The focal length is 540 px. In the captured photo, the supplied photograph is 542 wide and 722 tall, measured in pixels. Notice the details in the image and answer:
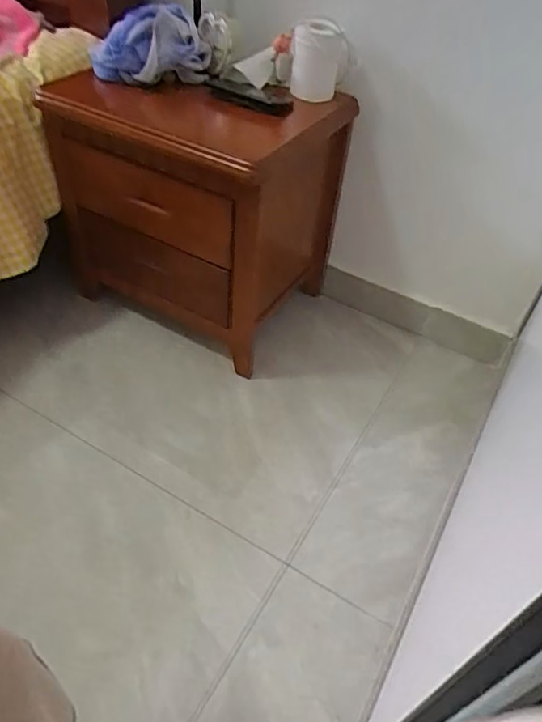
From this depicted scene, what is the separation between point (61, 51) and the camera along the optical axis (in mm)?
1021

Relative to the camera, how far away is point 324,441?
1.07 metres

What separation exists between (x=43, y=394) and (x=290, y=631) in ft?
2.15

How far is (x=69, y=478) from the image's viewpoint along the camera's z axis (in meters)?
0.96

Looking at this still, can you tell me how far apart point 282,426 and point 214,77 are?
2.271 ft

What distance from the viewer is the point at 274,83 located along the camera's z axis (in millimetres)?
1044

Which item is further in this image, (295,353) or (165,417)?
(295,353)

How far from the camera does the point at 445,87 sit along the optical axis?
0.93 metres

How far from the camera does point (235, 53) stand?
1.01 metres

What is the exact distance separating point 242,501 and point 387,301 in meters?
0.62

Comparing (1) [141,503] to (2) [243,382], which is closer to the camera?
(1) [141,503]

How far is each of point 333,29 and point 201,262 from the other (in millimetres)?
473

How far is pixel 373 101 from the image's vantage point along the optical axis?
954 mm

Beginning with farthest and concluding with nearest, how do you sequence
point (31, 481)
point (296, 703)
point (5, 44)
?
point (5, 44)
point (31, 481)
point (296, 703)

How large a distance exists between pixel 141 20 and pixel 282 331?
67.7cm

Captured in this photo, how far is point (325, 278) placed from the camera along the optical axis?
1.33 meters

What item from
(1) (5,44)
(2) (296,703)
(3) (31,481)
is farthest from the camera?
(1) (5,44)

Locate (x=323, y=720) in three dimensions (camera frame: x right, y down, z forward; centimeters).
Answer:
(7.3, 49.7, 73.7)

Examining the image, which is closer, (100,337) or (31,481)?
(31,481)

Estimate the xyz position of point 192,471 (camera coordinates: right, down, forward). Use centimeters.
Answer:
(-14.6, 20.7, 100.2)

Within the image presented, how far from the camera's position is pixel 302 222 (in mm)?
1164

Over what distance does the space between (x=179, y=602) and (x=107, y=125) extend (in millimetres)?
785

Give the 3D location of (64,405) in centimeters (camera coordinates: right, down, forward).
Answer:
(-41.2, 8.8, 106.7)
